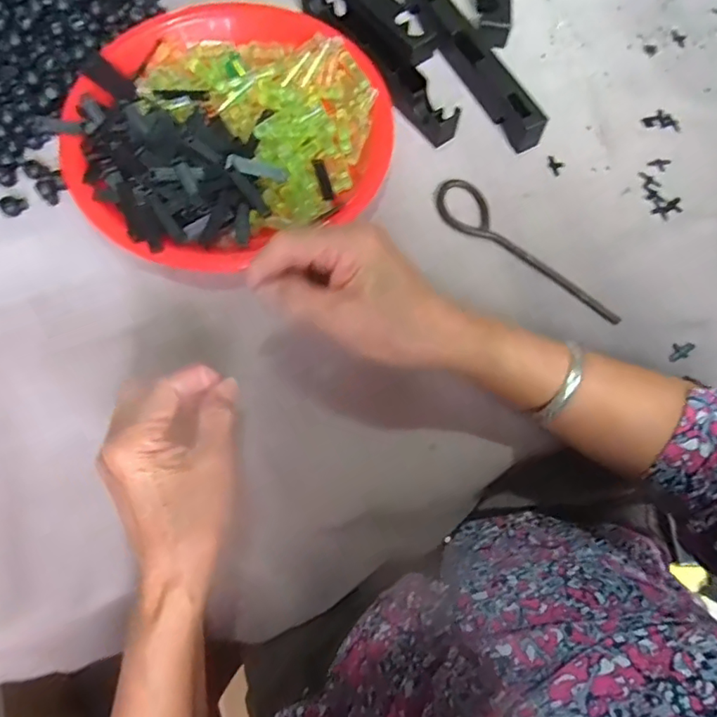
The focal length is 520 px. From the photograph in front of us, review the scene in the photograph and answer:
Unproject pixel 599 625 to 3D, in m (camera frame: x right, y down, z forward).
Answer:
(0.136, 0.151, 0.288)

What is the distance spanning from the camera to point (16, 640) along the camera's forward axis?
1.118ft

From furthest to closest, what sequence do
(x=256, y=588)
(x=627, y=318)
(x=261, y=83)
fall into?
(x=261, y=83) → (x=627, y=318) → (x=256, y=588)

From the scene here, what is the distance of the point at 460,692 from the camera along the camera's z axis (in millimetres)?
267

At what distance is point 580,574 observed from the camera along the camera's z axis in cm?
34.3

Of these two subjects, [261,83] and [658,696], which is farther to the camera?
[261,83]

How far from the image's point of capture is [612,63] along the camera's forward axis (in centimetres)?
49.4

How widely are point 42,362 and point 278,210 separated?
0.673 feet

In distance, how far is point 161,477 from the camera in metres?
0.279

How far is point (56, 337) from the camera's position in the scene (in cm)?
39.4

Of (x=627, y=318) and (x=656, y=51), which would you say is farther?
(x=656, y=51)

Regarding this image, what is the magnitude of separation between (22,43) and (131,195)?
0.581 ft

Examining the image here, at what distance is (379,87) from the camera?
17.49 inches

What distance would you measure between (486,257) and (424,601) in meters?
0.260

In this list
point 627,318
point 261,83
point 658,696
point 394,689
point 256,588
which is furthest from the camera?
point 261,83

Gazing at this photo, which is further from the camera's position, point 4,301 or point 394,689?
point 4,301

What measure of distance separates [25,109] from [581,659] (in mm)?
557

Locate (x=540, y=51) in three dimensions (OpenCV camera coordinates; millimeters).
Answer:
(173, -292, 500)

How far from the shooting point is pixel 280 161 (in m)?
0.421

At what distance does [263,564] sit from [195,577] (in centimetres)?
8.8

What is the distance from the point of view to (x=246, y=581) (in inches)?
14.02

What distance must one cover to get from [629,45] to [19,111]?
0.549 meters

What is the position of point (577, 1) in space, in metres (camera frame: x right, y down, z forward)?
(0.219, -0.356, 0.524)
